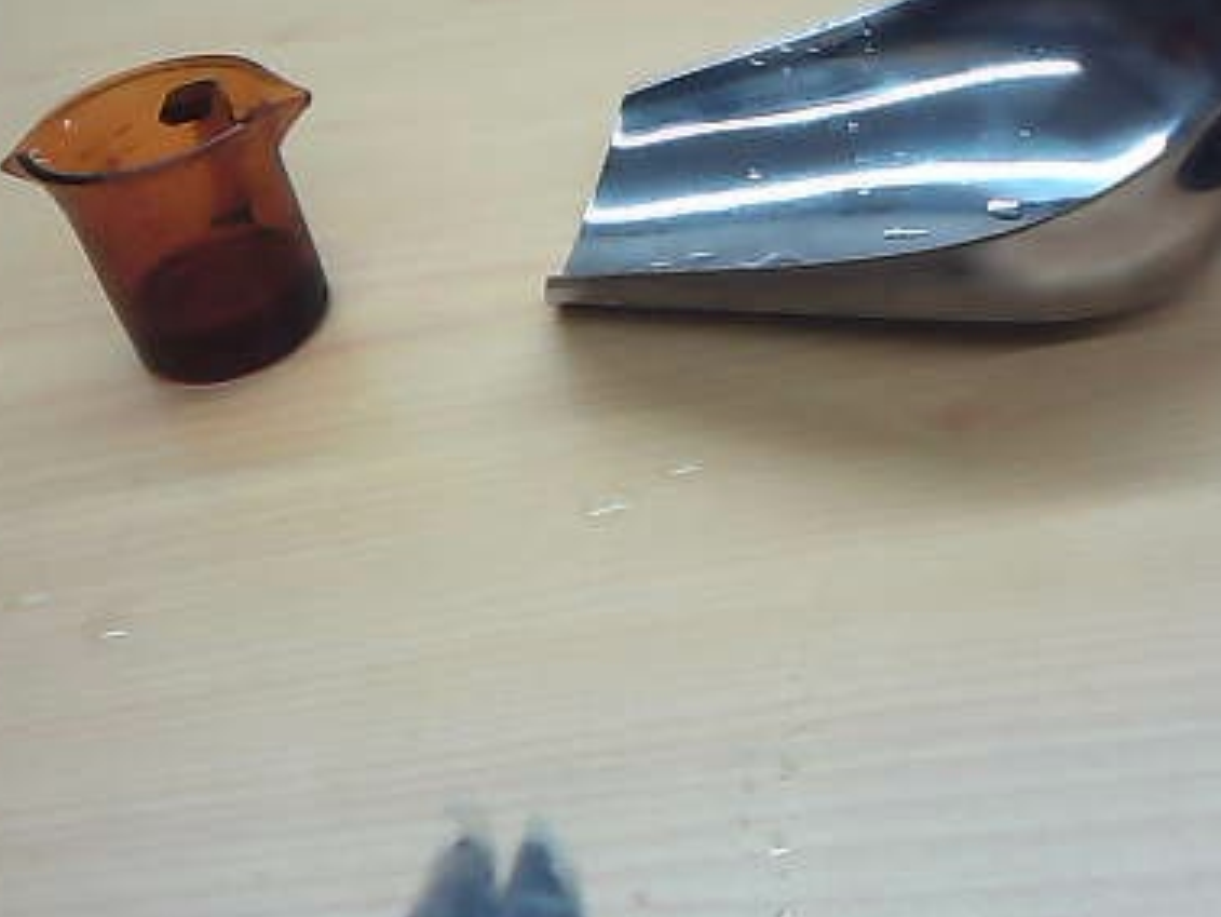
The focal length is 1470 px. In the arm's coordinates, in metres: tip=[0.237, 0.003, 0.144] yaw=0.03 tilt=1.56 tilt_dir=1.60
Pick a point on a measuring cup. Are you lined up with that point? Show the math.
Measuring cup: at (160, 163)
Going straight down, the gripper lands: below the picture
Offset right in the picture ~ -0.113 m
Offset up in the picture ~ 0.226 m
Picture right, in the arm's axes = (cos(yaw), sin(yaw)) = (cos(0.03), sin(0.03)) = (1.000, 0.030)
Picture up, in the arm's axes = (-sin(yaw), cos(yaw)) = (-0.030, 1.000)
Move = offset right * picture right + offset up * picture up = -0.113 * (1.000, 0.030) + 0.226 * (-0.030, 1.000) = (-0.120, 0.223) m
New position = tip + move = (0.237, 0.003) + (-0.120, 0.223) = (0.117, 0.226) m
Distance to move = sqrt((-0.120)**2 + 0.223**2) = 0.253 m
Lined up (within 0.02 m)? 0.253 >= 0.02, so no
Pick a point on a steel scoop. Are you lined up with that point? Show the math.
Steel scoop: at (1038, 137)
Going straight down, the gripper lands: below the picture
Offset right in the picture ~ 0.079 m
Offset up in the picture ~ 0.244 m
Picture right, in the arm's axes = (cos(yaw), sin(yaw)) = (cos(0.03), sin(0.03)) = (1.000, 0.030)
Picture up, in the arm's axes = (-sin(yaw), cos(yaw)) = (-0.030, 1.000)
Move = offset right * picture right + offset up * picture up = 0.079 * (1.000, 0.030) + 0.244 * (-0.030, 1.000) = (0.072, 0.246) m
New position = tip + move = (0.237, 0.003) + (0.072, 0.246) = (0.309, 0.249) m
Distance to move = sqrt(0.072**2 + 0.246**2) = 0.256 m
Lined up (within 0.02 m)? 0.256 >= 0.02, so no
